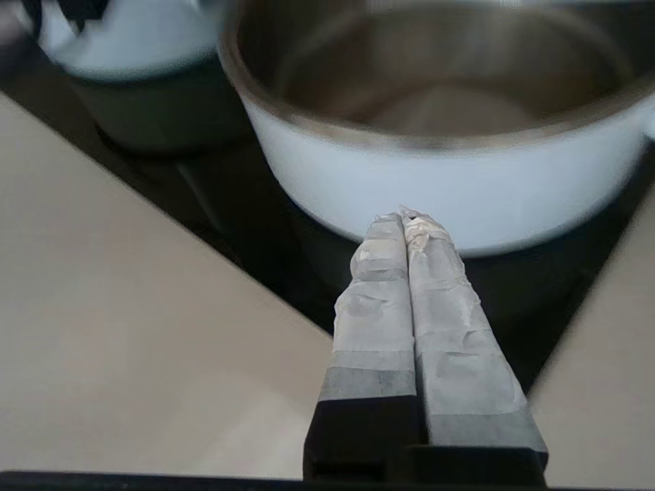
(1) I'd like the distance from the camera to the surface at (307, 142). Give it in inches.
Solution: About 10.2in.
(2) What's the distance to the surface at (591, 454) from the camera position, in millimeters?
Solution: 221mm.
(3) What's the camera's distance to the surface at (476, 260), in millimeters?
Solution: It's roughly 302mm from the lens.
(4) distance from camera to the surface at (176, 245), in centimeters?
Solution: 36.1cm.
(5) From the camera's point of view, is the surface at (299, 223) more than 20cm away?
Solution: Yes.
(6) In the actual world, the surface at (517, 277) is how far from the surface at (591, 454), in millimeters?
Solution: Close to 113mm.
